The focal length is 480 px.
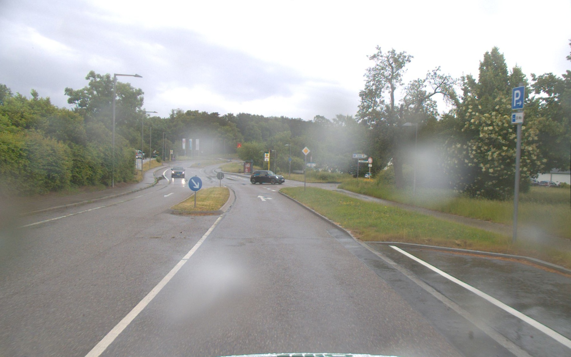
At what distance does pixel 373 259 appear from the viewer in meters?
9.14

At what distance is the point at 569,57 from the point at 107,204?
2395 centimetres

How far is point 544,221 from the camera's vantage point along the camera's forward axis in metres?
14.5

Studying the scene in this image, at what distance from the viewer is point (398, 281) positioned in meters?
7.20

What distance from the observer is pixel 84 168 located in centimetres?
2936

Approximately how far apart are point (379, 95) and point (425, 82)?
133 inches

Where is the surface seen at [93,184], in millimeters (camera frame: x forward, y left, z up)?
(32316, 13234, -563)

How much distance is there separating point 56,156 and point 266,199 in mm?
11661

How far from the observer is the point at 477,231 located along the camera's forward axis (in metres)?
11.3

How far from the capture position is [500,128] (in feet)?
69.4

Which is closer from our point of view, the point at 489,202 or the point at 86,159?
the point at 489,202

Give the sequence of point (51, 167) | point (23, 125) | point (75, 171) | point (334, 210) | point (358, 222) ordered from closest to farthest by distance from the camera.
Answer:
point (358, 222), point (334, 210), point (51, 167), point (23, 125), point (75, 171)

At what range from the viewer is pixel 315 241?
466 inches

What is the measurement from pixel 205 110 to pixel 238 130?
1.54 meters

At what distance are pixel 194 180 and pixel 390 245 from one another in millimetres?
10714

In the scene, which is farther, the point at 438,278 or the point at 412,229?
the point at 412,229

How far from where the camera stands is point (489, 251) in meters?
9.54

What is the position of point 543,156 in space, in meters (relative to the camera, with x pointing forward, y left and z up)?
(22.47, -11.86, 0.83)

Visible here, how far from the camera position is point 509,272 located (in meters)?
7.89

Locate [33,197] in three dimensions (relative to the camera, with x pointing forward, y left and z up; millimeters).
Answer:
(22242, 11893, -964)

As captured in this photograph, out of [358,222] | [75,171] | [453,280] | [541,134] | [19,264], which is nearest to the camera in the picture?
[453,280]

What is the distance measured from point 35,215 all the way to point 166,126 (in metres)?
5.73

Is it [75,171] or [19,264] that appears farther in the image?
[75,171]
